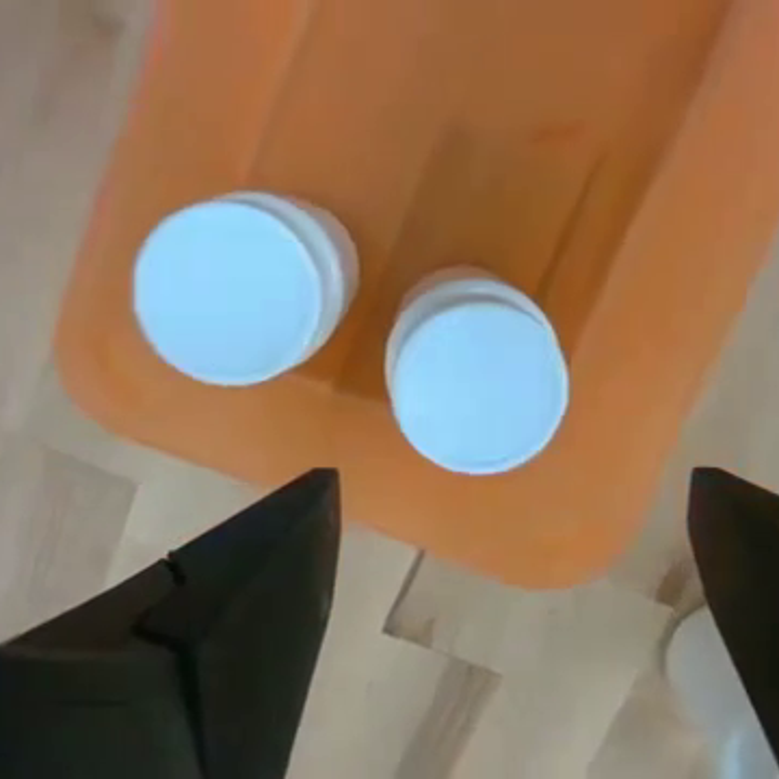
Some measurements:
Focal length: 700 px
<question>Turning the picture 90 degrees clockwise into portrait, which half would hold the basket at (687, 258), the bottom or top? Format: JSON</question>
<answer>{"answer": "bottom"}</answer>
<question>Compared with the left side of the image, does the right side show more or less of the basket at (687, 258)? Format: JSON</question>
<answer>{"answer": "more"}</answer>
